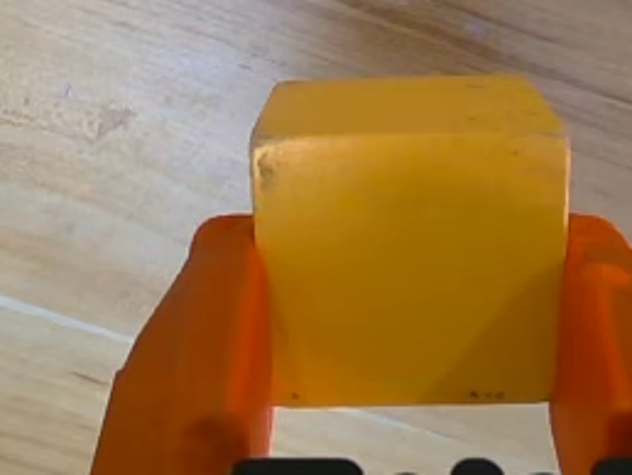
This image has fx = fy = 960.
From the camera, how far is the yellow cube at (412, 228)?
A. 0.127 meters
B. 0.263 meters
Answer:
A.
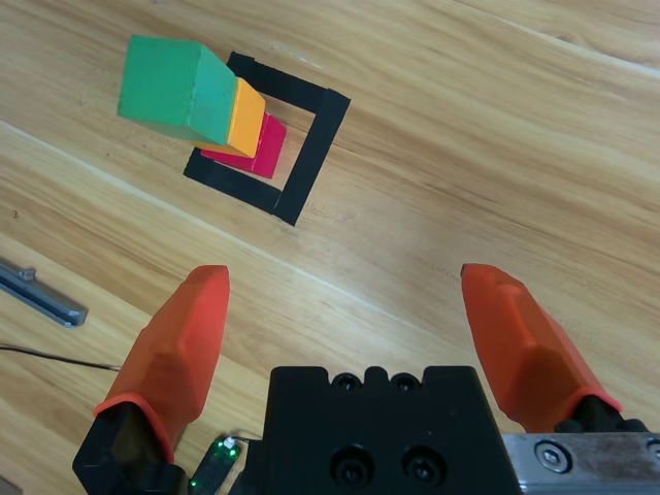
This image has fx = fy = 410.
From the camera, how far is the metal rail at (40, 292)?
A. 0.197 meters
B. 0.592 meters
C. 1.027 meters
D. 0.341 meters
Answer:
D.
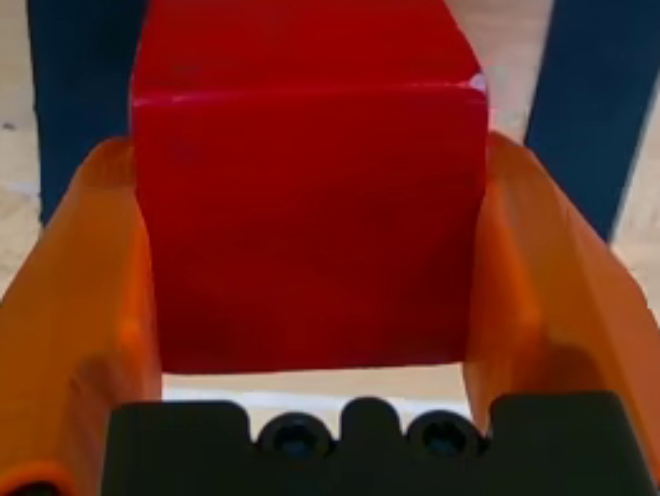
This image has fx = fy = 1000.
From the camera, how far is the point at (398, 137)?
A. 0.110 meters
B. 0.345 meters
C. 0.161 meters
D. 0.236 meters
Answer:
A.
